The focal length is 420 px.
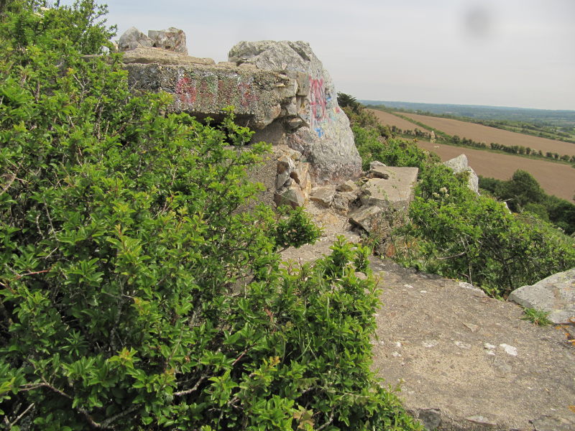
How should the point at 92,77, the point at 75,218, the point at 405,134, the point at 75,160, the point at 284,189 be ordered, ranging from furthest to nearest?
the point at 405,134
the point at 284,189
the point at 92,77
the point at 75,160
the point at 75,218

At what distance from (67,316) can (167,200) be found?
2.22 feet

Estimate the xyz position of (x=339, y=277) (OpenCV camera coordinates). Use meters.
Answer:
(0.29, 0.35, 2.31)

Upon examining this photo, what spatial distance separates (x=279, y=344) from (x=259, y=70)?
13.8ft

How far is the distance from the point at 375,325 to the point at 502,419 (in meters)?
1.22

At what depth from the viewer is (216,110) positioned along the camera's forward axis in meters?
5.02

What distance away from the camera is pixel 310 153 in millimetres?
6855

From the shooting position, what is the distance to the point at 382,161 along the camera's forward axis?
30.1 ft

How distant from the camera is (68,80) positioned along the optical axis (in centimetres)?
241

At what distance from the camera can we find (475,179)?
536 inches

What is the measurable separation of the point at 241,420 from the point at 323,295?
0.71 meters

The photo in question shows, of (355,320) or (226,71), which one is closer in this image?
(355,320)

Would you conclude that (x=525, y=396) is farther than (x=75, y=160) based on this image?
Yes

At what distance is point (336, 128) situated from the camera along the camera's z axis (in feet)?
25.1

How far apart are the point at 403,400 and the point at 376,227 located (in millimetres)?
3765

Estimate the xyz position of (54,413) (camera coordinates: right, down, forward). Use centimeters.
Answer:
(-88, 75, 158)

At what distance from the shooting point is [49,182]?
2059 mm

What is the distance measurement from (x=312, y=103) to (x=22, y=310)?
611cm

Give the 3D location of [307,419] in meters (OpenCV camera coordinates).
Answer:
(0.09, 0.89, 1.82)

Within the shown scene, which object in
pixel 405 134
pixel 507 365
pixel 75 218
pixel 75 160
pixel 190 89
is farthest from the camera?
pixel 405 134

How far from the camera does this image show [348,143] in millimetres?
7871

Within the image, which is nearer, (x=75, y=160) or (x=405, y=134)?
(x=75, y=160)

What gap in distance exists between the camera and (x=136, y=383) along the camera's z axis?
1.53 m
